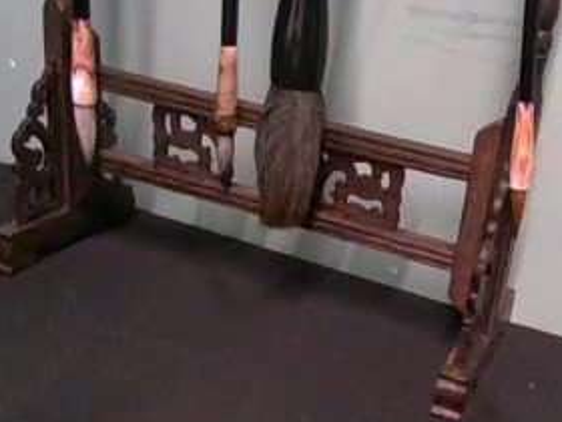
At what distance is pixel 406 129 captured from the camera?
0.42 meters

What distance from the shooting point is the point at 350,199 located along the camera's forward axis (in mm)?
392

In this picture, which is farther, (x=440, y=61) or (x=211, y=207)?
(x=211, y=207)

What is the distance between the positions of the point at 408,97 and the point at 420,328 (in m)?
0.12

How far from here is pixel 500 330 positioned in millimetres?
397

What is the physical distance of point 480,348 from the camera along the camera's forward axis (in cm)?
35.8

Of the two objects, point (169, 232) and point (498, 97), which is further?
point (169, 232)

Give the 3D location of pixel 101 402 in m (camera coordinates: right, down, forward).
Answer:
(-0.075, 0.082, 0.348)

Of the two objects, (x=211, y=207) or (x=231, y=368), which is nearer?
(x=231, y=368)

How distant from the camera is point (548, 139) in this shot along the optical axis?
0.38 metres

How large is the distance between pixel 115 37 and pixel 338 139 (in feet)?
0.64

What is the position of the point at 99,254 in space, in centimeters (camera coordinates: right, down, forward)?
(-10.2, 2.5, 47.3)

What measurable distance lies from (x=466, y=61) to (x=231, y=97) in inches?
4.64

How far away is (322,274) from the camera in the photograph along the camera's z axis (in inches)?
18.27

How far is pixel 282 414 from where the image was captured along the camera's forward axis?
342 mm

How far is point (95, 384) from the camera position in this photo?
36.0cm

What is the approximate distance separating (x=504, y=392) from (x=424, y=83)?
16.2cm

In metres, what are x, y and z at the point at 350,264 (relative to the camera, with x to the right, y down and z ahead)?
(0.042, 0.031, 0.466)

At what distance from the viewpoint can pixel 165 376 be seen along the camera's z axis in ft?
1.21
